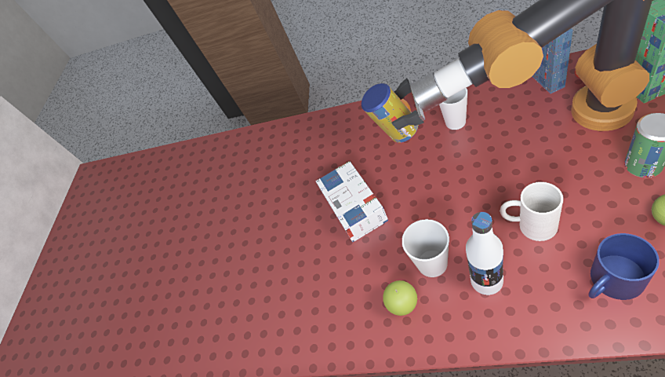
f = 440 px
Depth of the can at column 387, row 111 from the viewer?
Seen from the camera, the can at column 387, row 111 lies at a depth of 83.9 cm.
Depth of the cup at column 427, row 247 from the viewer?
Seen from the camera, the cup at column 427, row 247 lies at a depth of 91.6 cm.
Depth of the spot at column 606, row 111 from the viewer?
Seen from the camera, the spot at column 606, row 111 lies at a depth of 94.3 cm.
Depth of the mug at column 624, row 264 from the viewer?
Seen from the camera, the mug at column 624, row 264 lies at a depth of 79.3 cm.
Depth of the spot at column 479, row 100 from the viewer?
Seen from the camera, the spot at column 479, row 100 lies at a depth of 111.8 cm.
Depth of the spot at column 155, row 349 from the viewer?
Seen from the camera, the spot at column 155, row 349 lies at a depth of 99.9 cm.
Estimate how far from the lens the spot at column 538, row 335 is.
Looking through the camera, the spot at column 538, row 335 is about 77.5 cm away.
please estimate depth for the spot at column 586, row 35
The distance between the lens and the spot at column 586, row 35 is 205.6 cm.
